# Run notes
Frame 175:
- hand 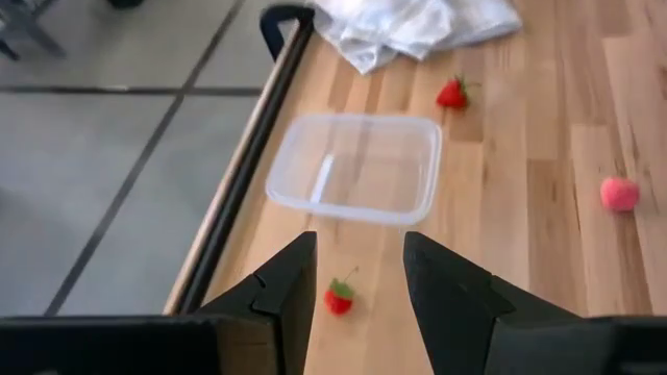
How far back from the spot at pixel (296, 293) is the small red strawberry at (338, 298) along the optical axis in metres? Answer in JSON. {"value_m": 0.25}
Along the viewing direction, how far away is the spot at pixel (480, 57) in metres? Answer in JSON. {"value_m": 0.45}
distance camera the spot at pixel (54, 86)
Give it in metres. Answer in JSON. {"value_m": 2.46}
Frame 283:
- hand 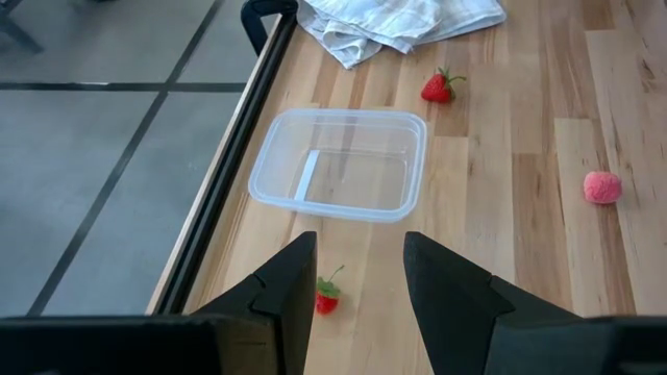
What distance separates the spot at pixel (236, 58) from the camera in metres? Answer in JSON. {"value_m": 2.02}
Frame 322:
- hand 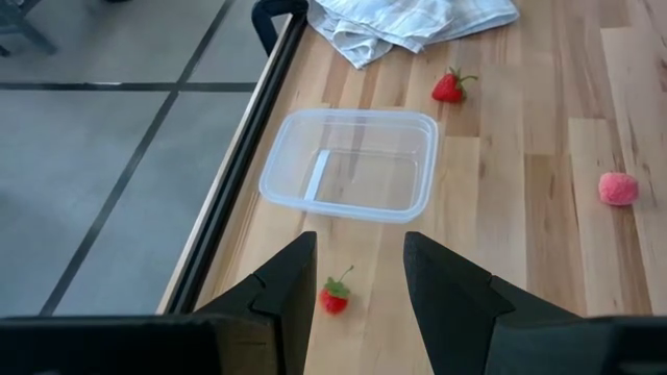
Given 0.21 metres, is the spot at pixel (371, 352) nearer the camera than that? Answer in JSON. {"value": false}
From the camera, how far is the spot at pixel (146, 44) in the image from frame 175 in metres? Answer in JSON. {"value_m": 2.49}
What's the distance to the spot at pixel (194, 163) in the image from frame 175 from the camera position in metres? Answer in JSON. {"value_m": 1.73}
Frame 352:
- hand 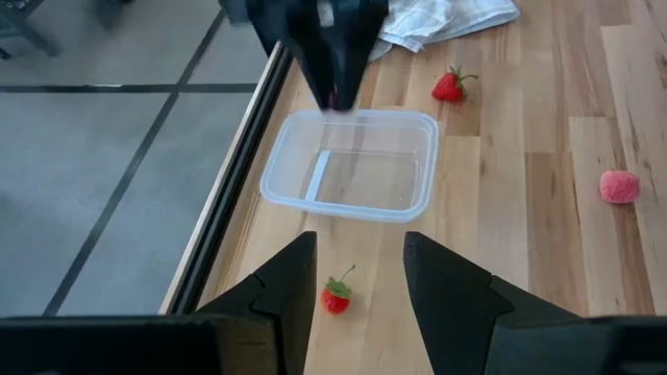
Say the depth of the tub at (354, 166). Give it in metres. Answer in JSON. {"value_m": 0.40}
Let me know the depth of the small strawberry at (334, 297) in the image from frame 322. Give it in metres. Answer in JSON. {"value_m": 0.32}
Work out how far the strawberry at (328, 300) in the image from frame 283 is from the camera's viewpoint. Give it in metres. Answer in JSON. {"value_m": 0.31}
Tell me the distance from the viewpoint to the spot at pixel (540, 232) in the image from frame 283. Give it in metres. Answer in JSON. {"value_m": 0.31}
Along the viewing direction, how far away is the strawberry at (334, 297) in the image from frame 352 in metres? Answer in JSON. {"value_m": 0.32}
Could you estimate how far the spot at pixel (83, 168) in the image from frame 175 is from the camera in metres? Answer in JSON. {"value_m": 1.92}
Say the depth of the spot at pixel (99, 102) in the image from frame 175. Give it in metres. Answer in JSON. {"value_m": 2.23}
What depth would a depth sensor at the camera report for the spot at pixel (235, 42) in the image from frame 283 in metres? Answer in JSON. {"value_m": 2.12}
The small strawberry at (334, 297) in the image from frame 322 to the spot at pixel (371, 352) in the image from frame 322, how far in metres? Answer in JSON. {"value_m": 0.06}
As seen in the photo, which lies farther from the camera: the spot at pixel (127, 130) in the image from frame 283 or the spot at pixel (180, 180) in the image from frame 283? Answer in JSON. {"value": "spot at pixel (127, 130) in the image from frame 283"}
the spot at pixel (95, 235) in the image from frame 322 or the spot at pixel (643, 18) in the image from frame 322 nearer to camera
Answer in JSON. {"value": "spot at pixel (643, 18) in the image from frame 322"}
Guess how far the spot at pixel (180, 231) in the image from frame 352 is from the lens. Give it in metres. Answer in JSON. {"value_m": 1.50}
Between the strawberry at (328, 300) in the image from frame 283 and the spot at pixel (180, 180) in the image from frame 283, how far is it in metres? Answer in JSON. {"value_m": 1.51}
